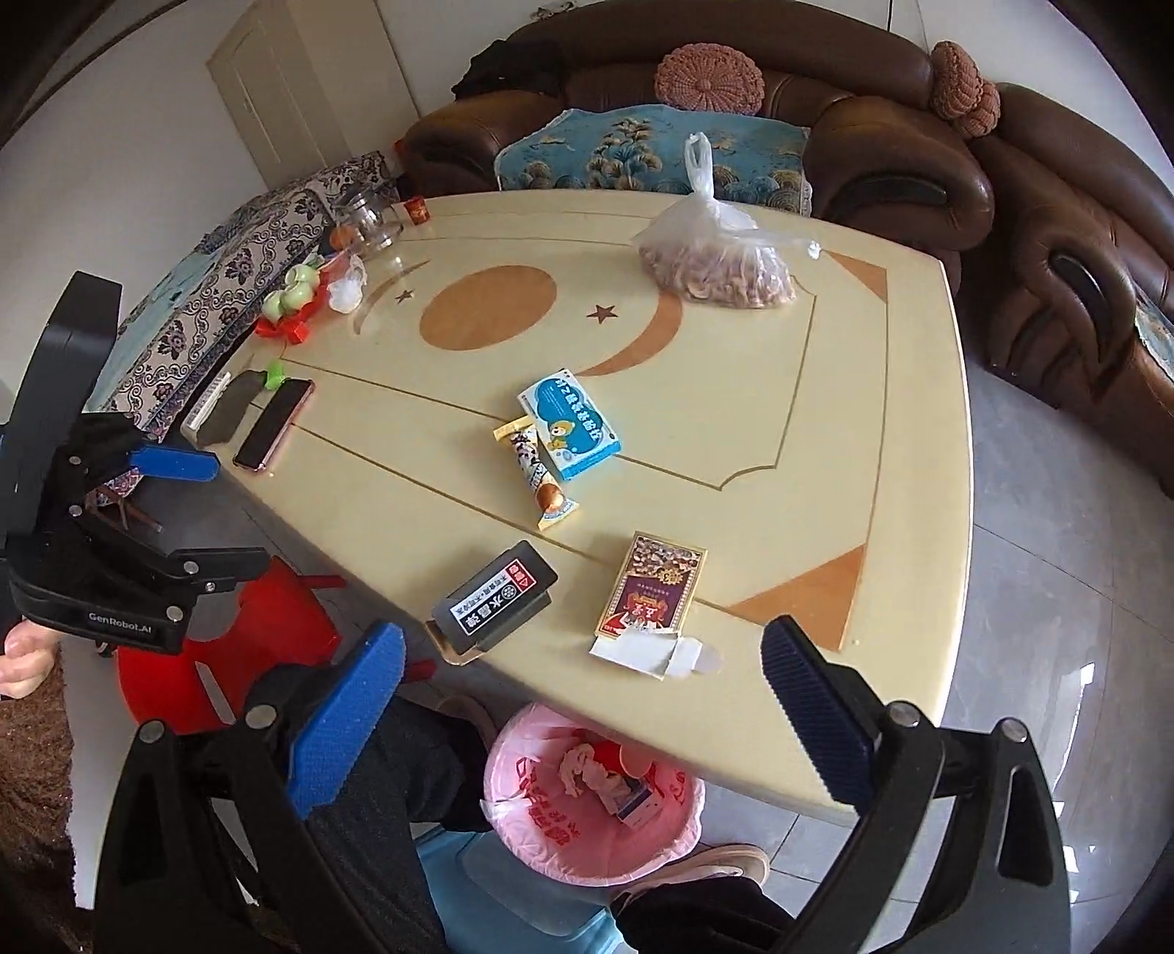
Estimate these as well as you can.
need distance the phone at (274,425) to the open dark red box at (654,599)
Answer in cm. 57.6 centimeters.
If I drew a straight line from the cream table at (844,454) to the blue medicine box at (569,425), how long would it be? Answer in cm. 26.5 centimeters.
distance from camera to the blue medicine box at (569,425)? Answer in cm. 41.9 centimeters.
What's the camera's distance to the phone at (274,425)? Answer in cm. 54.2 centimeters.
What does the blue medicine box at (569,425) measure across? Answer in cm. 6.3 centimeters.
How far should the jaws open to grab the black box at (494,606)? Answer in cm. 5.6 centimeters.
Which is farther from the spot the photo was taken from, the open dark red box at (654,599) or the pink-lined trash bin at (588,808)? The pink-lined trash bin.
